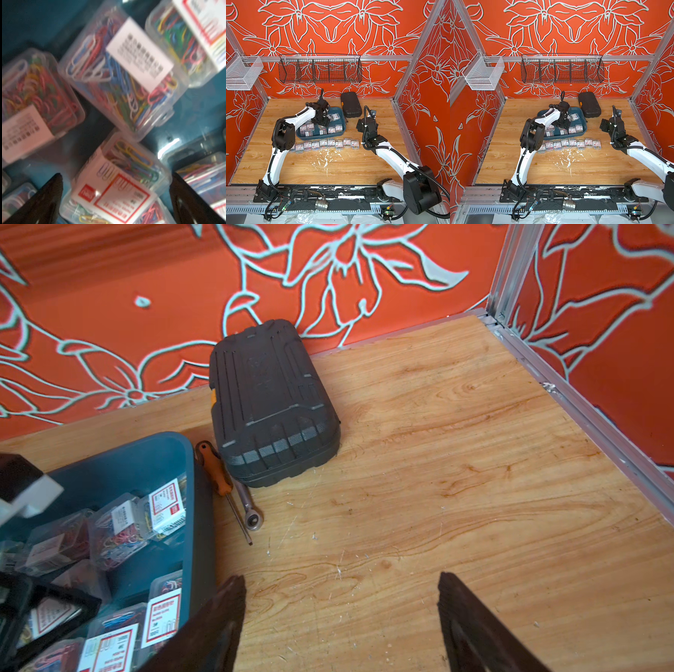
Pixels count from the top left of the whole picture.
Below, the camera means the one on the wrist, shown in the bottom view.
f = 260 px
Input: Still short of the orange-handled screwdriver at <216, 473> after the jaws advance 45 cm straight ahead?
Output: No.
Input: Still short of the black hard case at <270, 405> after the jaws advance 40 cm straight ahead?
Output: No.
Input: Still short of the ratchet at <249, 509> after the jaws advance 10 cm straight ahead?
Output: Yes.
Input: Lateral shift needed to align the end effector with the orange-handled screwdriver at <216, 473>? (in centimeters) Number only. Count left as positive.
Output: +16
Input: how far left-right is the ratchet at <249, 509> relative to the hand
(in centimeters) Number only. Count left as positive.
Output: +11
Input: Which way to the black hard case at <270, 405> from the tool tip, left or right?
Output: left
